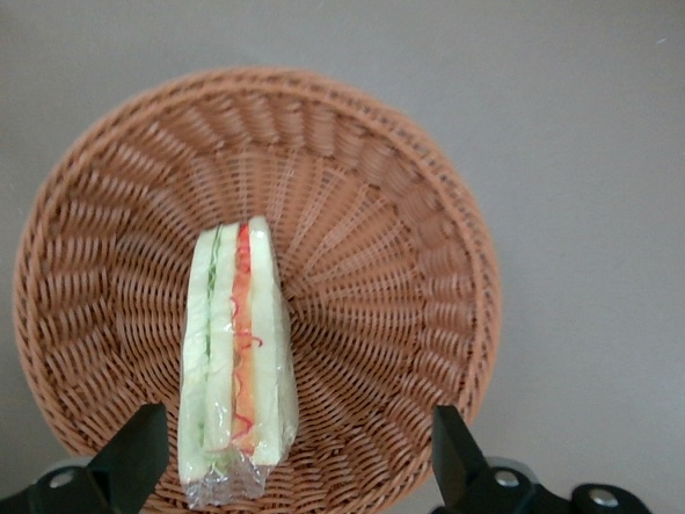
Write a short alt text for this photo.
Wrapped sandwich in a wicker basket

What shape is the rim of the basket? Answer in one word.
Round

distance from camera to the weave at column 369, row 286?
30.7 centimeters.

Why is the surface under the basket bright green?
It isn't green; it's grey.

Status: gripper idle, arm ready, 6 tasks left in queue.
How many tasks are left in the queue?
6 tasks

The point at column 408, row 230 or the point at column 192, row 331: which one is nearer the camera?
The point at column 192, row 331.

